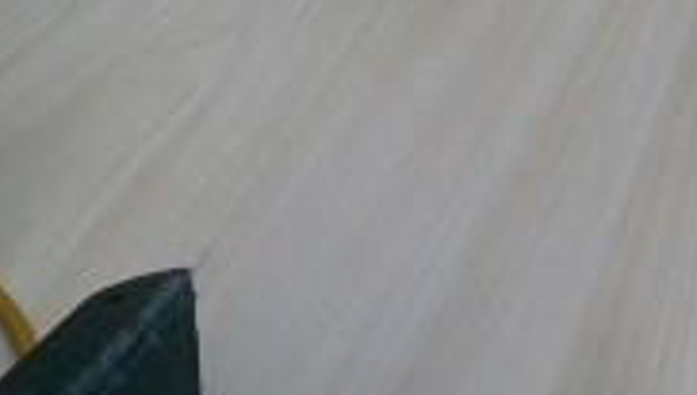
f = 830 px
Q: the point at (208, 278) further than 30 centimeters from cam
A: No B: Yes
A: A
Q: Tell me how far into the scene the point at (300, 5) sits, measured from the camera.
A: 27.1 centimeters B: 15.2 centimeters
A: A
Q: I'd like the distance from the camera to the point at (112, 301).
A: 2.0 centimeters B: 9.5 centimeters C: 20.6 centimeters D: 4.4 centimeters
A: B
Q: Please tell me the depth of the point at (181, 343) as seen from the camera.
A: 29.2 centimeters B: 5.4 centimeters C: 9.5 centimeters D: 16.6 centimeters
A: C
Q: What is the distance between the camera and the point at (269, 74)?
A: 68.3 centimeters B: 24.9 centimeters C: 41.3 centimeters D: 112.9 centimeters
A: B
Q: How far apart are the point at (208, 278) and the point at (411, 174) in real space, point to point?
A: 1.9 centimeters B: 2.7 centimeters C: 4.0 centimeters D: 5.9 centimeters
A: D
